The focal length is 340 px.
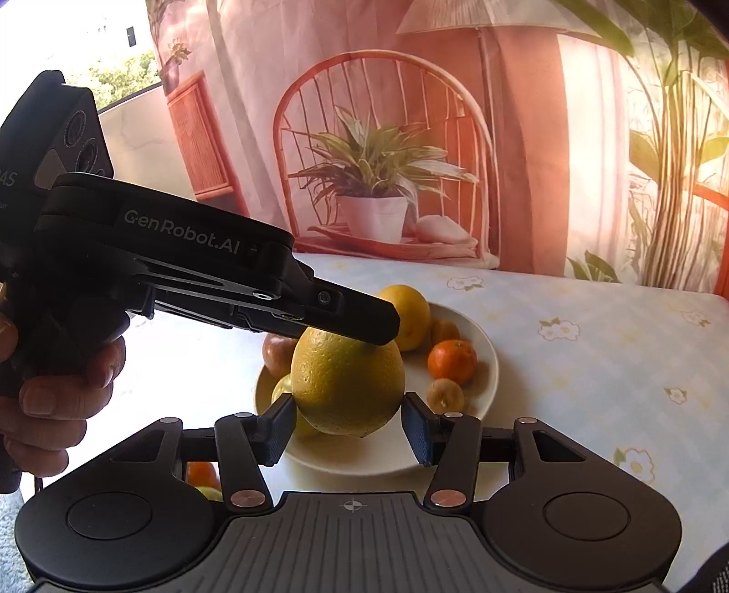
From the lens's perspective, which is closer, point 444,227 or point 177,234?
point 177,234

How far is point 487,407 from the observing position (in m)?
0.218

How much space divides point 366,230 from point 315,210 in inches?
4.60

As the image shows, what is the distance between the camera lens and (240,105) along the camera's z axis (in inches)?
22.65

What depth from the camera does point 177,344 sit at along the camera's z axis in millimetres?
423

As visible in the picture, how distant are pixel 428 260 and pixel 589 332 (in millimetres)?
333

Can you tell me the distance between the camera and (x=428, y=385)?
0.271 m

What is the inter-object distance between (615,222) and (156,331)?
714 millimetres

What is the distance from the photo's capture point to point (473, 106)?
389mm

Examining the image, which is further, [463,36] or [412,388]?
[463,36]

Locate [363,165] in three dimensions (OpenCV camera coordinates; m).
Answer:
(0.027, -0.261, 0.538)

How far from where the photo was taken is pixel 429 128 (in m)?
0.442

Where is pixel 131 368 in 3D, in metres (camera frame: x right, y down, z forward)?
(-0.296, 0.067, 0.397)

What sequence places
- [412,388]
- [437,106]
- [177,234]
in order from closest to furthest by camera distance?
[177,234] → [412,388] → [437,106]

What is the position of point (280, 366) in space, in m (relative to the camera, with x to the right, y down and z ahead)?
(-0.055, 0.038, 0.275)

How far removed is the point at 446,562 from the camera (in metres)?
0.041

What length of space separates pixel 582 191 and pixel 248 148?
0.633 metres

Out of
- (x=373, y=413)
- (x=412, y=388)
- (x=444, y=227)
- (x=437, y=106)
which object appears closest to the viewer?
(x=373, y=413)

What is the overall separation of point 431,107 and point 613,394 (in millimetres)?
437

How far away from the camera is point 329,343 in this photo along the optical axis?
0.401 feet

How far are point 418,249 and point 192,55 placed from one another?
0.673 m

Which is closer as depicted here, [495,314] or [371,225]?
[495,314]

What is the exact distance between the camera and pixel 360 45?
0.401 metres
